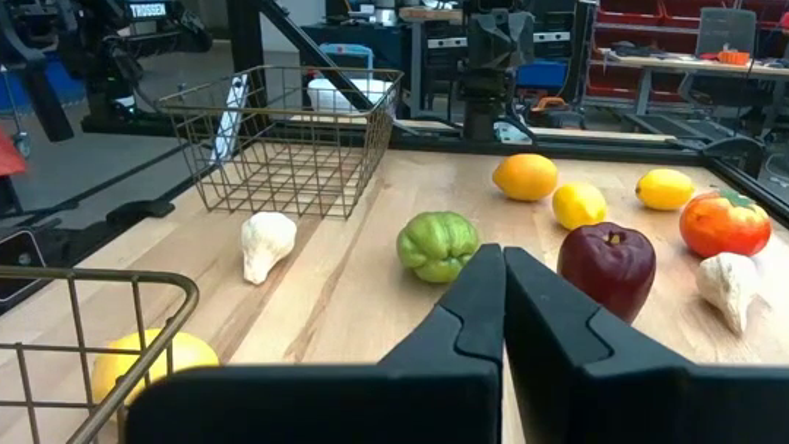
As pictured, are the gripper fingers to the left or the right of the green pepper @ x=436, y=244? right
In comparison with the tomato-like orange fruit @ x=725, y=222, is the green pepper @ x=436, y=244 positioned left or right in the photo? left
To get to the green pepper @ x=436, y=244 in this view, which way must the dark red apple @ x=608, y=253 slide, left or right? left
